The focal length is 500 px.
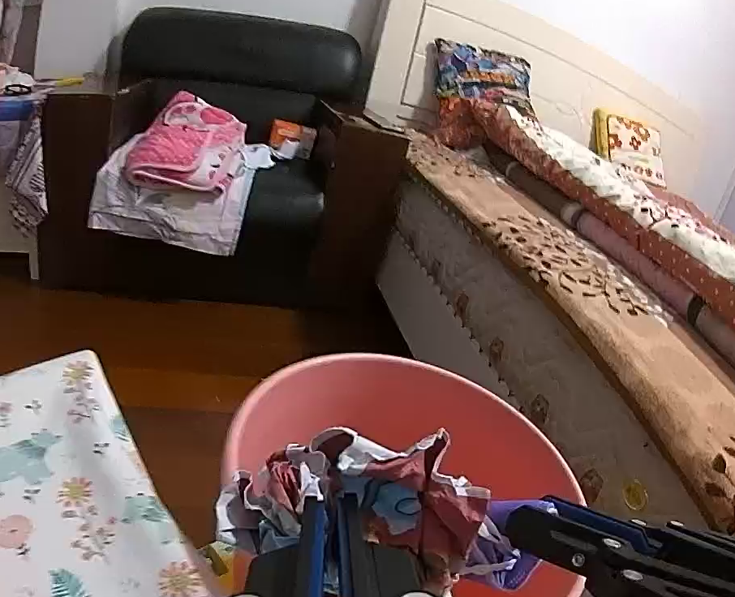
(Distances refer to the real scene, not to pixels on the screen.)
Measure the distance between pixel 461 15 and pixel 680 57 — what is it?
124.3 centimetres

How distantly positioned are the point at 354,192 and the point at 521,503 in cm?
109.9

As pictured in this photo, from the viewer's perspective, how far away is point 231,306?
51.54 inches

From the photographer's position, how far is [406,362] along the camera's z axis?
35.5 centimetres

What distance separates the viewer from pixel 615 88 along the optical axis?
1.872 meters

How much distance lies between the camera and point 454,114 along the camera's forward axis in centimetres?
153.8

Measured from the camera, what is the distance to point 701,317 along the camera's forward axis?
0.698 metres

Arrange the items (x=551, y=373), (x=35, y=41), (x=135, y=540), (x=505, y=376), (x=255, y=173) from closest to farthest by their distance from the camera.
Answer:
(x=135, y=540) → (x=551, y=373) → (x=505, y=376) → (x=255, y=173) → (x=35, y=41)

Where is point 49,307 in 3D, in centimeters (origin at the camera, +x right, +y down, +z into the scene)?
(-82.0, -0.9, 111.7)

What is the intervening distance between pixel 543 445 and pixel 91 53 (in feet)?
5.904

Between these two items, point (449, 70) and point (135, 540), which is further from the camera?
point (449, 70)

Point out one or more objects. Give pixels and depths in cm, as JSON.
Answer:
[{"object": "flowered table", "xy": [53, 469], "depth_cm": 23.0}, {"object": "bed", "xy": [621, 289], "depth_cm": 76.0}, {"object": "pink bin", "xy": [385, 386], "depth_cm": 35.8}, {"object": "black armchair", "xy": [239, 159], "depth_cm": 119.2}]

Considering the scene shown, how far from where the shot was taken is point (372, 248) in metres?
1.323

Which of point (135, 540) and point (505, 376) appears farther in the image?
point (505, 376)

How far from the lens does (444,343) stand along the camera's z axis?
1015 millimetres

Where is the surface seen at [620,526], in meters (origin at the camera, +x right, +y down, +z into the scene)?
(0.104, 0.087, 0.168)

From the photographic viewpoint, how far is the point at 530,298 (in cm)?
77.2

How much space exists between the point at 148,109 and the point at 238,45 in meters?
0.359
